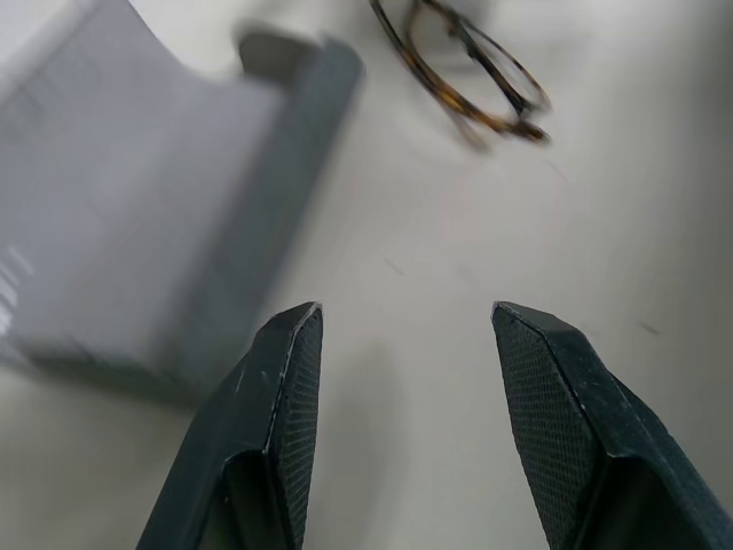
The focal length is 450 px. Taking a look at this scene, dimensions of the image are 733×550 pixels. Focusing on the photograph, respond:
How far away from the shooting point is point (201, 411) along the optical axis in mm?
65

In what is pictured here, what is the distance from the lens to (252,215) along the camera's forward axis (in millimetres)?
142

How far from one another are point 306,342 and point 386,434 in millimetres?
52

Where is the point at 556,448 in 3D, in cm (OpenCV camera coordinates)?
(2.9, 2.7, 7.0)

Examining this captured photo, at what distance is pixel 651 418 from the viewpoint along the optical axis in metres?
0.062

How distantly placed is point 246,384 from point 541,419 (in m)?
0.049

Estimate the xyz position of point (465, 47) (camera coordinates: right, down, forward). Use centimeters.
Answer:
(4.9, -11.5, 22.5)

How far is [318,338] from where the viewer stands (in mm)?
117

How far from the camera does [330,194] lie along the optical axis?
18.5 centimetres

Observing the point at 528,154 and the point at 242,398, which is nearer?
the point at 242,398

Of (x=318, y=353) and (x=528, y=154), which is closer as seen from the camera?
(x=318, y=353)

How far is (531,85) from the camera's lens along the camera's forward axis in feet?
0.703

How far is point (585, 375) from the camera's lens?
0.068 m

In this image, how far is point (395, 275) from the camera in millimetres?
163

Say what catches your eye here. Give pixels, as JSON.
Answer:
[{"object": "case", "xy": [139, 228]}]

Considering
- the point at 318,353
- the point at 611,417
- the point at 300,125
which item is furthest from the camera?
the point at 300,125

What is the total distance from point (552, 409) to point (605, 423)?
1.1cm
